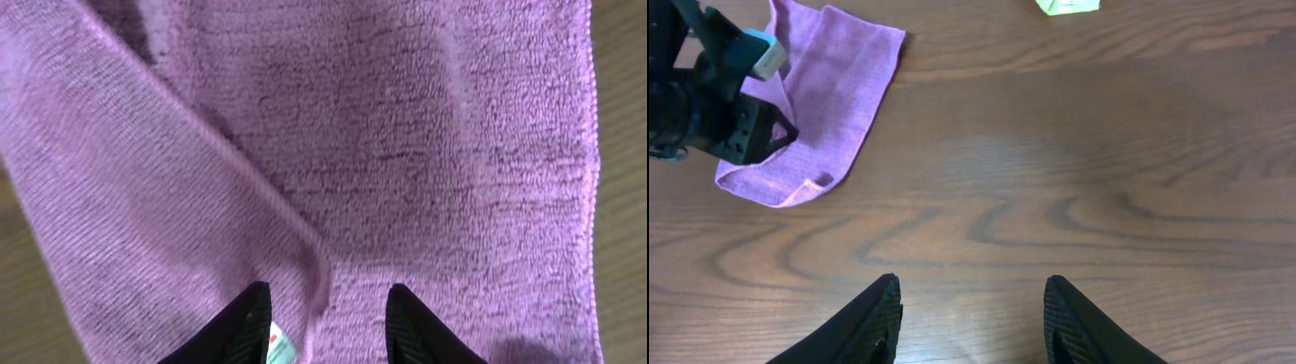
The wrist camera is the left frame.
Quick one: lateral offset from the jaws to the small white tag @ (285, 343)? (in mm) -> 15 mm left.
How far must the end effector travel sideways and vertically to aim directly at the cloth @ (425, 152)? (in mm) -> 36 mm right / 30 mm up.
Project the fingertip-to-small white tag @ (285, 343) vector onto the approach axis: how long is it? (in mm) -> 16 mm.
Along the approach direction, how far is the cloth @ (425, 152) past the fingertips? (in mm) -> 41 mm.
